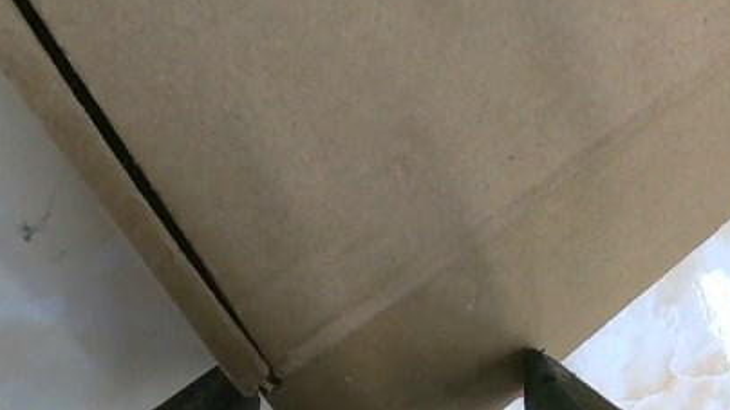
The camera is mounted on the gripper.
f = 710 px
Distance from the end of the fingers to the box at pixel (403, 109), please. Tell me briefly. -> 6.1 cm away.
